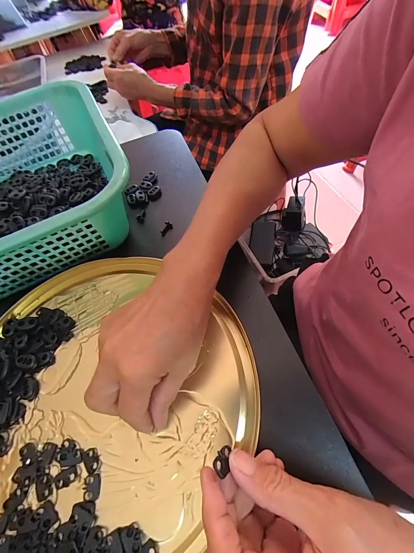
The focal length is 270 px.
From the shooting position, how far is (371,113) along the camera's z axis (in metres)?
0.228

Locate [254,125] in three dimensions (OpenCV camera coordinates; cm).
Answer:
(5.3, -16.9, 30.0)

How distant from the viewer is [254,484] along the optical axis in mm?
158

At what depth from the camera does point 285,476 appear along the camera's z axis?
0.161 m

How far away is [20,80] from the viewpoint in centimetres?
92.1

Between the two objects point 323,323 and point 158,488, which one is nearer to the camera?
point 158,488

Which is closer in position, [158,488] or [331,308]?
[158,488]

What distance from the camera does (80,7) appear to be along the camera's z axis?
1.041 m

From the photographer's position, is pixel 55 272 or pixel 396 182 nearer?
pixel 396 182

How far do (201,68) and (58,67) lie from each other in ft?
1.789

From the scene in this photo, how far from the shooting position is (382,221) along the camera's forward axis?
0.647 feet

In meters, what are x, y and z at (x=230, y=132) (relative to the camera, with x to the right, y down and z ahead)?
(0.066, -0.397, 0.740)

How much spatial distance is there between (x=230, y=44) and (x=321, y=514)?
2.406 ft

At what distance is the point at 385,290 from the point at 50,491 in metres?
0.319

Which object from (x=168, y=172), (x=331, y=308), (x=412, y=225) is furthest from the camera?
(x=168, y=172)

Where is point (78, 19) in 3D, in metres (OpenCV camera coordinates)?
(-0.501, -1.004, 1.051)

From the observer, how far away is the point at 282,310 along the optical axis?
447 mm

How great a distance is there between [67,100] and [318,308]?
0.476 m

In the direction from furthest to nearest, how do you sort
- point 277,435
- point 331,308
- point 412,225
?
point 277,435 > point 331,308 > point 412,225

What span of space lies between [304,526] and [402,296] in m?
0.159

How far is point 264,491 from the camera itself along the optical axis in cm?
15.5

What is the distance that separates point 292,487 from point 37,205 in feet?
1.238

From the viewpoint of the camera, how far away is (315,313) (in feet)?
1.151
